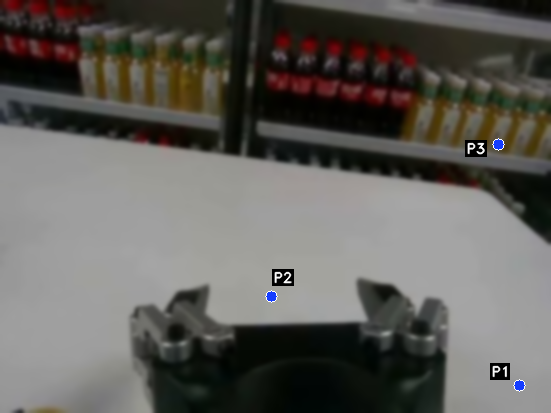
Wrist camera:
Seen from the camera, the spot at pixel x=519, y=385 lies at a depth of 28.0 cm.
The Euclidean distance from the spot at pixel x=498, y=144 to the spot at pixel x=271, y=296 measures 102.8 cm.
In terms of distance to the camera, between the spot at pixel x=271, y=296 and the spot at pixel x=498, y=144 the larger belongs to the spot at pixel x=498, y=144.
